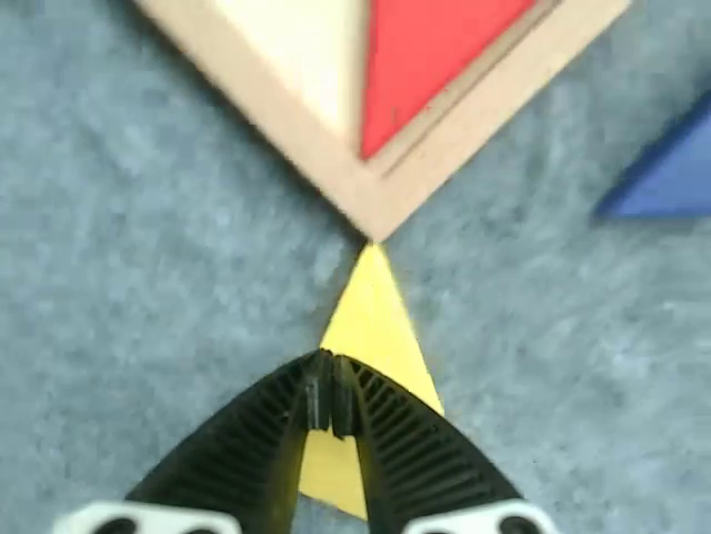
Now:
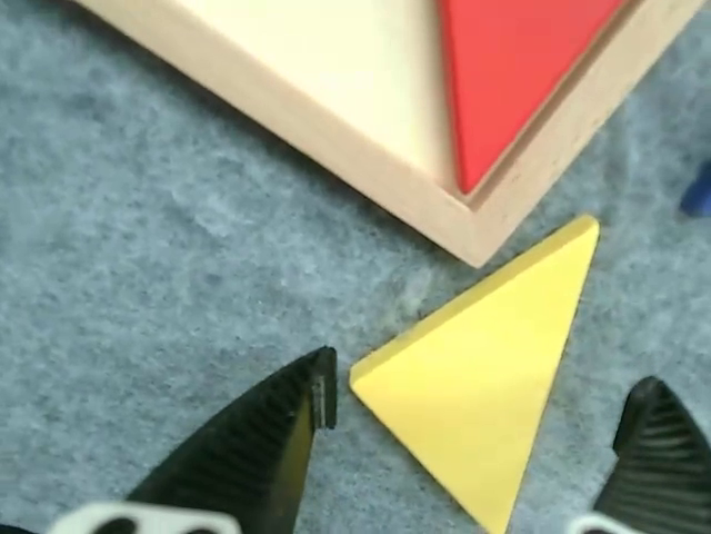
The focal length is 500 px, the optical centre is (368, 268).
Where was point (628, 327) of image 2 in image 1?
[527, 332]
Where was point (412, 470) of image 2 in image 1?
hidden
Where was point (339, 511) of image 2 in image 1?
hidden
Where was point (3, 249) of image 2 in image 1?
out of view
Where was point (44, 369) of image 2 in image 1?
out of view
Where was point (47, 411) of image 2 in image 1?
out of view
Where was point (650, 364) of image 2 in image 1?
[545, 374]
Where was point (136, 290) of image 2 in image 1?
out of view
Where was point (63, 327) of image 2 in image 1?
out of view
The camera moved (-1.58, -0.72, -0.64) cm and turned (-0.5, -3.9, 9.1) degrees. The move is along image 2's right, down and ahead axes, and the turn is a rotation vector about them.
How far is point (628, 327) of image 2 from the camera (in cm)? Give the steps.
Match in image 1: (527, 332)
Lens distortion: small
Corrected for the turn = (527, 332) rotated by (0.5, 3.9, -9.1) degrees = (573, 300)
Disparity in x = 573 - 628 = -55 px
Pixels from centre = 573 - 368 = 205 px
Depth = (focal length · move right - pixels from centre · move ahead) / disparity = (500 · (-1.58) - 205 · (-0.64)) / (-55) = (-790 - (-131.2)) / (-55) = -658.8 / (-55) = 12.0 cm
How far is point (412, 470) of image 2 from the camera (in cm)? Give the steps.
Match in image 1: hidden, so can't triangulate
Estimated depth ≈ 14.4 cm
